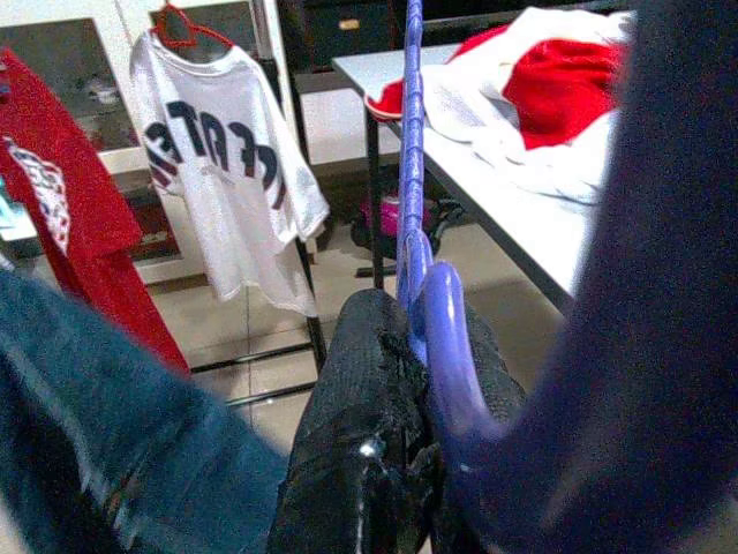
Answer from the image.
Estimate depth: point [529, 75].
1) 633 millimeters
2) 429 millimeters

2) 429 millimeters

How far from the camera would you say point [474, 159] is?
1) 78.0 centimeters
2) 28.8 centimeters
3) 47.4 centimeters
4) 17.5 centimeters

3) 47.4 centimeters

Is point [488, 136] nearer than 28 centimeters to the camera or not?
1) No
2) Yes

1) No

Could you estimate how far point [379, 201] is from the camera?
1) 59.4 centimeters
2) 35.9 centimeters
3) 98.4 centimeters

3) 98.4 centimeters

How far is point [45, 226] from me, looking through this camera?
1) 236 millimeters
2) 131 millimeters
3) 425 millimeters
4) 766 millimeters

4) 766 millimeters

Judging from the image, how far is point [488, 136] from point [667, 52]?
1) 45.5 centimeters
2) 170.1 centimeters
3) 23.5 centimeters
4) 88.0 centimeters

1) 45.5 centimeters

